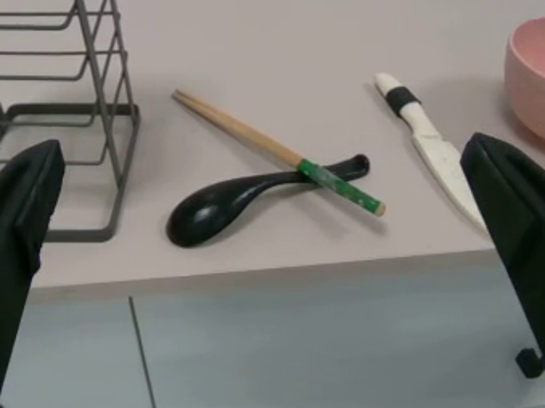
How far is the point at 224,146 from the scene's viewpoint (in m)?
0.433

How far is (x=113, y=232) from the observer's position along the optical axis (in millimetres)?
356

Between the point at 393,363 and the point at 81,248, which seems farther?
the point at 393,363

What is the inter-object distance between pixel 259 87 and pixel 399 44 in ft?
0.590

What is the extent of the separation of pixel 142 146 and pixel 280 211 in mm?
134

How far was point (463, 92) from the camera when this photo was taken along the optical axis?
0.512 metres

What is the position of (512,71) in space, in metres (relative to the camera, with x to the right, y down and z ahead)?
(0.191, -0.107, 0.433)

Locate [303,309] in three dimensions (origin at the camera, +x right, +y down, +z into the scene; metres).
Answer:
(0.021, 0.078, 0.399)

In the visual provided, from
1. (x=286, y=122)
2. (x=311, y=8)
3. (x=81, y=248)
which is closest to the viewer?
(x=81, y=248)

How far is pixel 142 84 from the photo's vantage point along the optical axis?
19.69 inches

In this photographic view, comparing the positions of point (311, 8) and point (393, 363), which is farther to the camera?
point (311, 8)

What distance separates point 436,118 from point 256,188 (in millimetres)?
204

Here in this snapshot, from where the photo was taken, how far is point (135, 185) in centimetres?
39.4

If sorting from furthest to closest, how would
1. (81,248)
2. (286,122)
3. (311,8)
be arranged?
(311,8) → (286,122) → (81,248)

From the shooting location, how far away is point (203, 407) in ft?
1.639

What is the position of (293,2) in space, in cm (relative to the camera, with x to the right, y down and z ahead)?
(2.4, -25.2, 65.0)

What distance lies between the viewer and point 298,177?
384mm

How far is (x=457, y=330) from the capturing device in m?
0.460

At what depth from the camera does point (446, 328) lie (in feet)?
1.491

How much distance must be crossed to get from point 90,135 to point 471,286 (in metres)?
0.327

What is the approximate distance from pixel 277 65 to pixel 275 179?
205 millimetres

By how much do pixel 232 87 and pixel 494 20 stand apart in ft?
1.127

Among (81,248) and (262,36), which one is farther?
(262,36)
